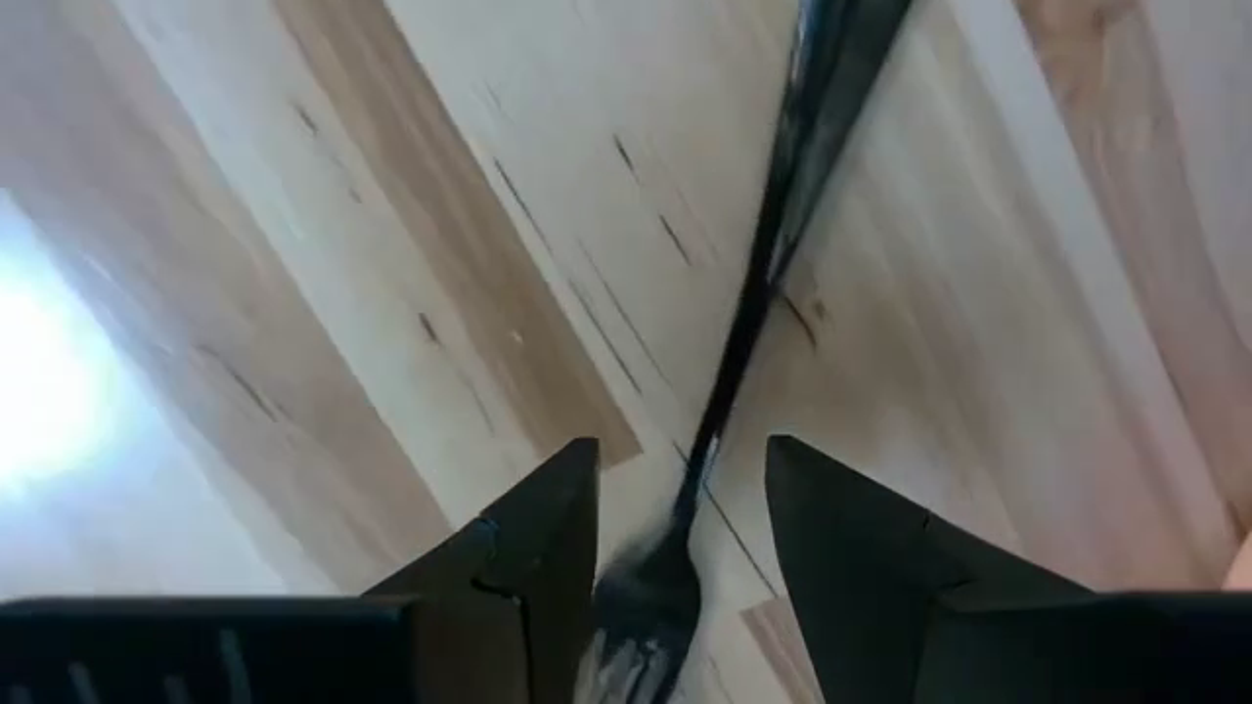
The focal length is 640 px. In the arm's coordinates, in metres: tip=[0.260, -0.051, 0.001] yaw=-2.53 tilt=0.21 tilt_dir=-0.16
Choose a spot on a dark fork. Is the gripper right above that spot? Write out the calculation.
Dark fork: at (754, 335)
Going straight down, the gripper lands at: (693, 440)
Offset right in the picture ~ 0.011 m
Offset up in the picture ~ 0.021 m
Picture right, in the arm's axes = (cos(yaw), sin(yaw)) = (cos(-2.53), sin(-2.53)) = (-0.819, -0.574)
Picture up, in the arm's axes = (-sin(yaw), cos(yaw)) = (0.574, -0.819)
Move = offset right * picture right + offset up * picture up = 0.011 * (-0.819, -0.574) + 0.021 * (0.574, -0.819) = (0.003, -0.024) m
Target = tip + move = (0.260, -0.051) + (0.003, -0.024) = (0.263, -0.075) m
Distance to move = sqrt(0.003**2 + (-0.024)**2) = 0.024 m
Lined up (within 0.02 m)? 0.024 >= 0.02, so no
